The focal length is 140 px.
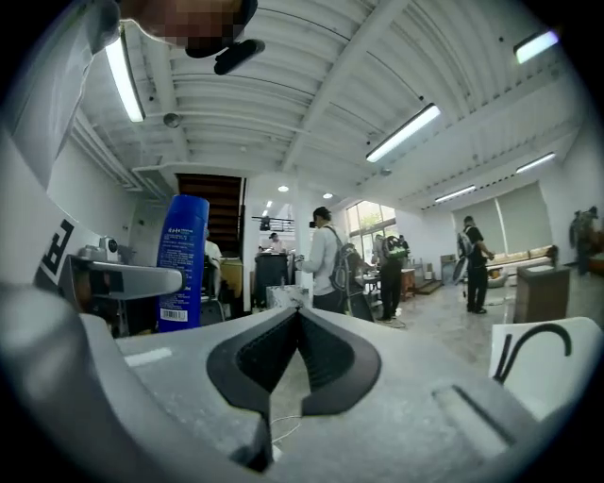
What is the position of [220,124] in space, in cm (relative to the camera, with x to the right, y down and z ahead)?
(-105.7, -155.5, 147.7)

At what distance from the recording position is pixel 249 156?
2185mm

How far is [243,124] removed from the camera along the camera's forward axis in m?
1.540

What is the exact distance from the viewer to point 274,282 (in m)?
2.280

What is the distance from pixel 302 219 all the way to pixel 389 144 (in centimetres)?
173.0

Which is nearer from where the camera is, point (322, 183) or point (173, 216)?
point (173, 216)

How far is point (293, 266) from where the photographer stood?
8.587ft

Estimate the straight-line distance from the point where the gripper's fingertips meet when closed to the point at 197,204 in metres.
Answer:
0.147

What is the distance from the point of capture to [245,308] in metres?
2.029

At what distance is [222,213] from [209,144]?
144.5 centimetres

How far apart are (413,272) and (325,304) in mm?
3525

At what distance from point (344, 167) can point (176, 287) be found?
303.8 centimetres

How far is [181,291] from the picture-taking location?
0.355ft

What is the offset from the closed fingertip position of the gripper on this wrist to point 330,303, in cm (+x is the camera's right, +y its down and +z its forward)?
(27.6, 47.6, 98.6)

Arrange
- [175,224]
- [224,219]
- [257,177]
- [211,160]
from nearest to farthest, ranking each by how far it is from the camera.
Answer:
[175,224] < [211,160] < [257,177] < [224,219]

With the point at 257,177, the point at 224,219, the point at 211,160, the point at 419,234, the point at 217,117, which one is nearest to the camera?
the point at 217,117

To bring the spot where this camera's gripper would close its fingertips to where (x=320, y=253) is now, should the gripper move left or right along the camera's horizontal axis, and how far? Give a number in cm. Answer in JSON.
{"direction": "right", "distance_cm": 18.5}

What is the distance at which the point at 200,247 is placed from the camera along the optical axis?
0.138 meters

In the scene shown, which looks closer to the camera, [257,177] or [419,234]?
[257,177]

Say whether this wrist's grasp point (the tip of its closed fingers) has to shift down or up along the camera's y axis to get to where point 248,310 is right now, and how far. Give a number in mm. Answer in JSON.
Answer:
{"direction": "down", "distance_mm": 1088}

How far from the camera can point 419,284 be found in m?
3.570

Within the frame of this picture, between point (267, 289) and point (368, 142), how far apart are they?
8.945 feet

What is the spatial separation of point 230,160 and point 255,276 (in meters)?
1.996

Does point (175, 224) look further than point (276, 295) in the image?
No

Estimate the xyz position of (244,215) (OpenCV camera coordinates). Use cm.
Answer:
(-89.8, -39.7, 229.7)

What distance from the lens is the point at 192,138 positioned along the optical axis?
156.9 centimetres

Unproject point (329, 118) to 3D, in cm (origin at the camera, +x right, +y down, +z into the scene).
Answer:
(42.0, -160.0, 152.2)
